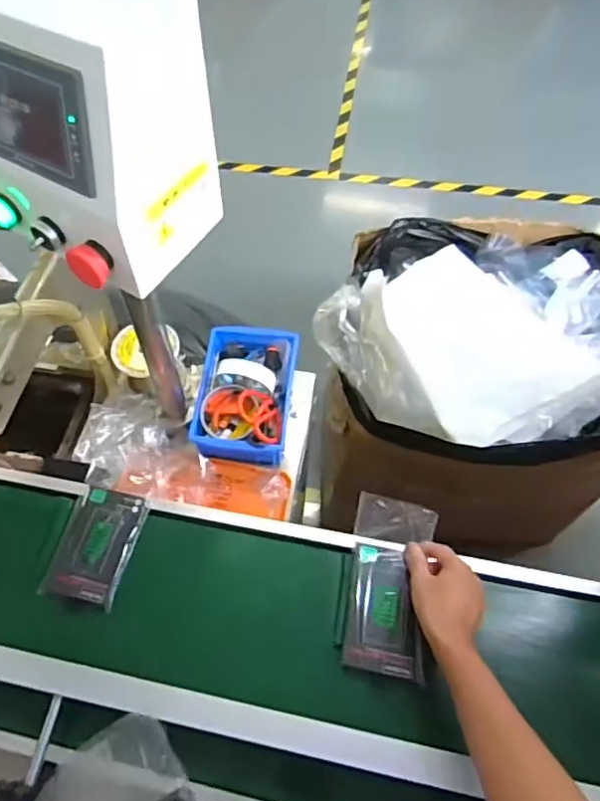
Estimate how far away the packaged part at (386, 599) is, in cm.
65.4
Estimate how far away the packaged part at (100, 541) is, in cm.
72.3
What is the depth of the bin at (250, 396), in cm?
88.7
